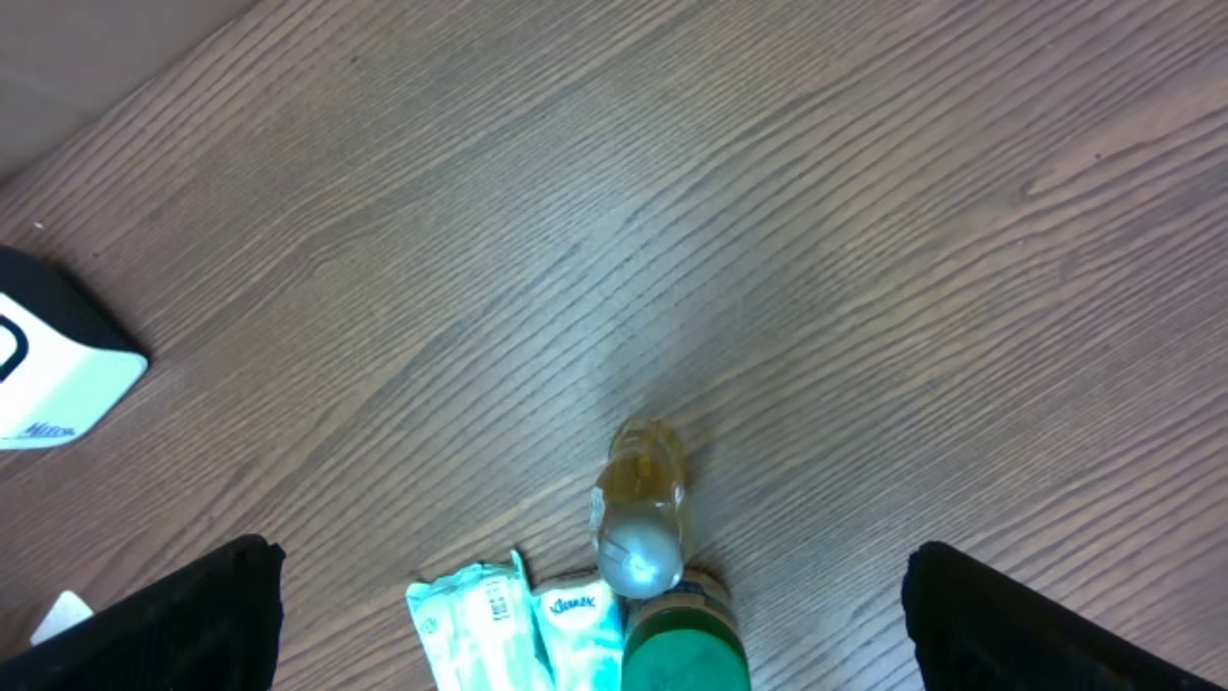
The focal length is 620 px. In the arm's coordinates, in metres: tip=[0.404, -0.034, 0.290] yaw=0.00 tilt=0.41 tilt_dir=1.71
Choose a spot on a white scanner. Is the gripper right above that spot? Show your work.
White scanner: at (73, 365)
Going straight down, the gripper lands at: (638, 389)
Offset right in the image ≈ -0.339 m
Offset up in the image ≈ 0.013 m
Image right, in the arm's axes = (cos(yaw), sin(yaw)) = (cos(0.00), sin(0.00)) = (1.000, 0.000)
Image up, in the arm's axes = (-sin(yaw), cos(yaw)) = (0.000, 1.000)
Move = offset right * image right + offset up * image up = -0.339 * (1.000, 0.000) + 0.013 * (0.000, 1.000) = (-0.339, 0.013) m
Goal = tip + move = (0.404, -0.034) + (-0.339, 0.013) = (0.065, -0.021) m
Length of the move = sqrt((-0.339)^2 + 0.013^2) = 0.339 m
Lined up (within 0.02 m)? 0.339 >= 0.02, so no
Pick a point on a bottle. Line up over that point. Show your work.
Bottle: at (637, 492)
Going straight down, the gripper lands at: (638, 389)
Offset right in the image ≈ 0.002 m
Offset up in the image ≈ -0.027 m
Image right, in the arm's axes = (cos(yaw), sin(yaw)) = (cos(0.00), sin(0.00)) = (1.000, 0.000)
Image up, in the arm's axes = (-sin(yaw), cos(yaw)) = (0.000, 1.000)
Move = offset right * image right + offset up * image up = 0.002 * (1.000, 0.000) + (-0.027) * (0.000, 1.000) = (0.002, -0.027) m
Goal = tip + move = (0.404, -0.034) + (0.002, -0.027) = (0.406, -0.061) m
Length of the move = sqrt(0.002^2 + (-0.027)^2) = 0.027 m
Lined up before the move (within 0.02 m)? 0.027 >= 0.02, so no
